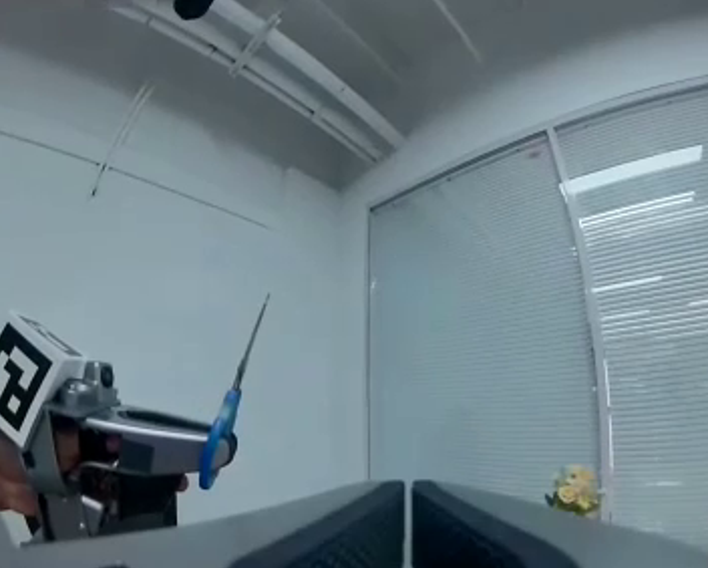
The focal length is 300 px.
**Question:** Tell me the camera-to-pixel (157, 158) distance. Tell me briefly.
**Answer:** Around 1.43 m.

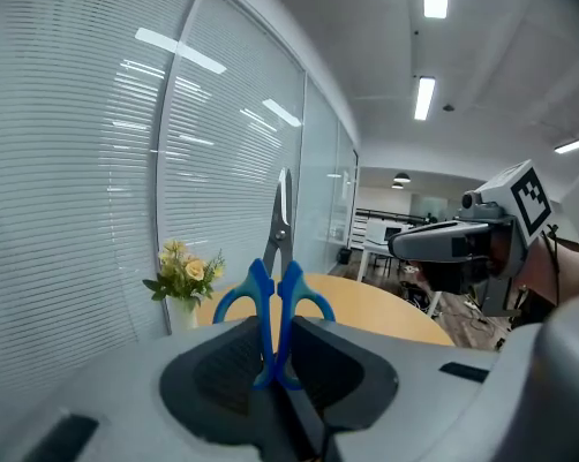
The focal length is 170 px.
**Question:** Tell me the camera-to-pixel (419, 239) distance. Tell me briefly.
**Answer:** Around 0.15 m.

